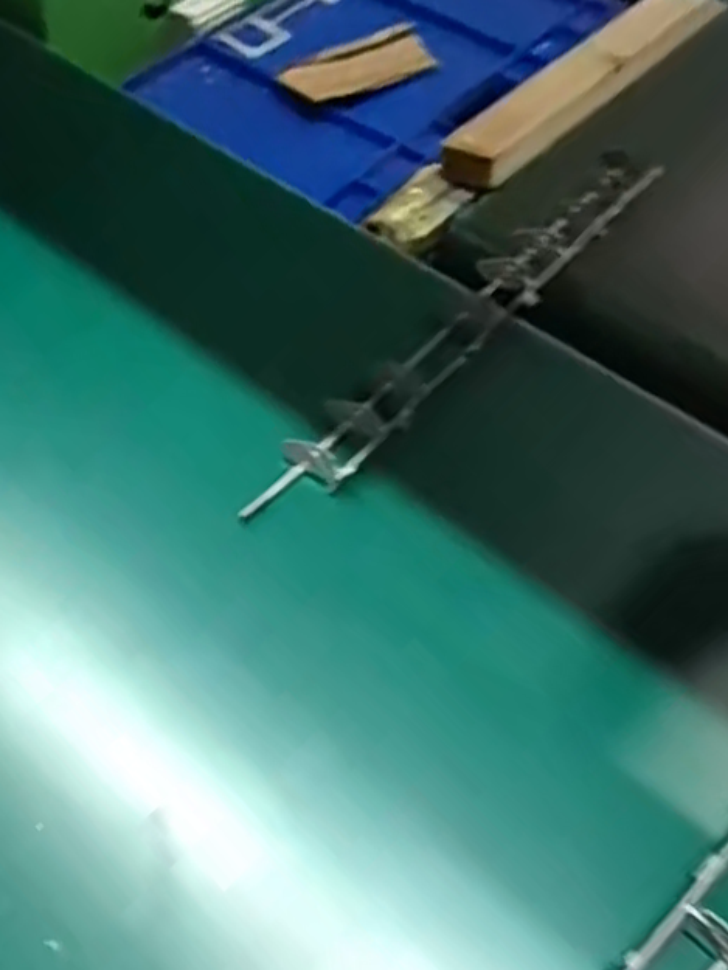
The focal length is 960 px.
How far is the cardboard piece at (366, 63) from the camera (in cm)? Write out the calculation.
Opposite edges: (288, 90), (425, 44)
Actual size ≈ 14.9 cm
Size in the image = √((425 − 288)² + (90 − 44)²) = 145 px
Distance = focal length × actual size / size in the image = 960 × 14.9 / 145 = 98.6 cm
